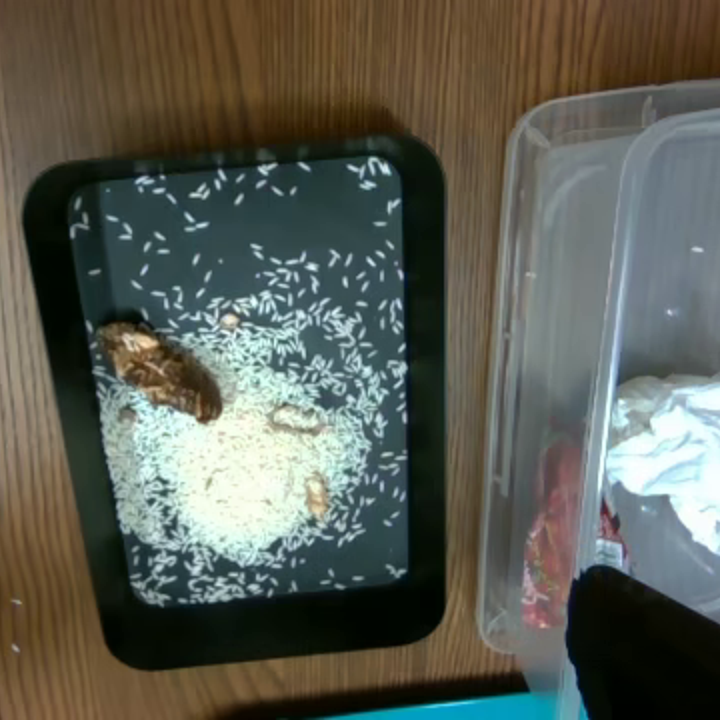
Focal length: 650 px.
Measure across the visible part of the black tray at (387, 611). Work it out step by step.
True size ≈ 20.5 cm
Edge pixels: (63, 420), (442, 387)
Size in pixels = √((442 - 63)² + (420 - 387)²) = 380 px
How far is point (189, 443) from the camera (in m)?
0.355
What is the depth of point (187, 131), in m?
0.310
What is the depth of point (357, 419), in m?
0.356
